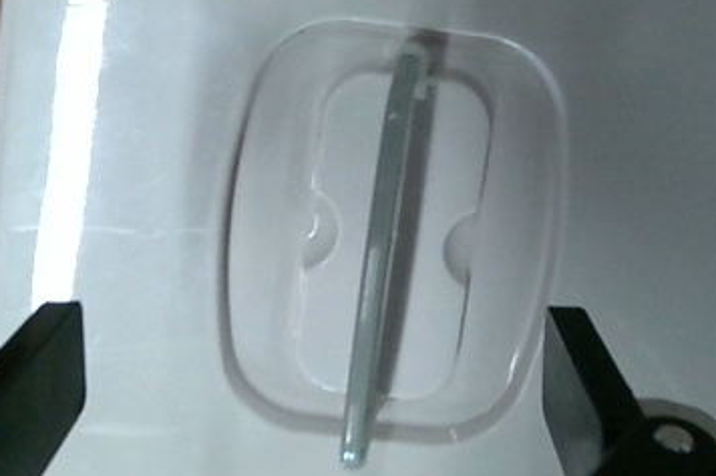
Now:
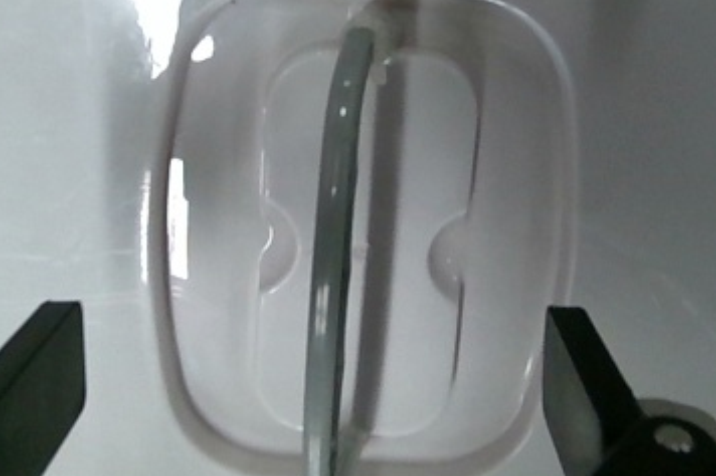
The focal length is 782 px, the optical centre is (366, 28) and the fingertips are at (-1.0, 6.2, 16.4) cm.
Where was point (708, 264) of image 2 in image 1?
[667, 268]
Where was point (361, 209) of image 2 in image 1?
[395, 206]
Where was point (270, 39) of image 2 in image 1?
[328, 62]
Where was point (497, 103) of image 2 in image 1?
[505, 123]
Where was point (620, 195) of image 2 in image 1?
[600, 207]
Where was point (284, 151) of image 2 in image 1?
[333, 153]
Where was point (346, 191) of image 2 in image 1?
[393, 195]
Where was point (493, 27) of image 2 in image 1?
[506, 62]
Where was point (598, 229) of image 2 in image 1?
[581, 233]
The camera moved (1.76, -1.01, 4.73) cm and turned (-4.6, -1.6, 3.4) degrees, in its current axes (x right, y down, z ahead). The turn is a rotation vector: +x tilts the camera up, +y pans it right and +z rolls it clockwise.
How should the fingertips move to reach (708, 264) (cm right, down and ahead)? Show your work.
Same point in image 1: (667, 268)
Lens distortion: small
With the camera's turn undone = (667, 268) rotated by (4.6, 1.6, -3.4) degrees = (698, 185)
Parallax in y = 185 - 264 = -79 px
Pixels from centre = 185 - 28 = 157 px
Depth = (focal length · move down - pixels from centre · move ahead) / parallax = (782 · (-1.01) - 157 · 4.73) / (-79) = (-789.82 - 742.61) / (-79) = -1532.43 / (-79) = 19.4 cm
Right of the camera = (x - centre x) · depth / focal length = (708 - 366) · 19.4 / 782 = 8.5 cm
Down from the camera = (y - centre y) · depth / focal length = (264 - 28) · 19.4 / 782 = 5.9 cm
Offset = (right, down, depth) - fingertips = (8.5, 5.9, 19.4) - (-1.0, 6.2, 16.4) = (9.5, -0.3, 3.0) cm
Would closing now pinch that exact spot? no
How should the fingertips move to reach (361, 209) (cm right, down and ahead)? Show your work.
Same point in image 1: (395, 206)
Lens distortion: small
With the camera's turn undone = (395, 206) rotated by (4.6, 1.6, -3.4) degrees = (425, 139)
Parallax in y = 139 - 209 = -70 px
Pixels from centre = 139 - 28 = 111 px
Depth = (focal length · move down - pixels from centre · move ahead) / parallax = (782 · (-1.01) - 111 · 4.73) / (-70) = (-789.82 - 525.03) / (-70) = -1314.85 / (-70) = 18.8 cm
Right of the camera = (x - centre x) · depth / focal length = (361 - 366) · 18.8 / 782 = -0.1 cm
Down from the camera = (y - centre y) · depth / focal length = (209 - 28) · 18.8 / 782 = 4.4 cm
Offset = (right, down, depth) - fingertips = (-0.1, 4.4, 18.8) - (-1.0, 6.2, 16.4) = (0.9, -1.8, 2.4) cm
Would closing now pinch that exact spot? no
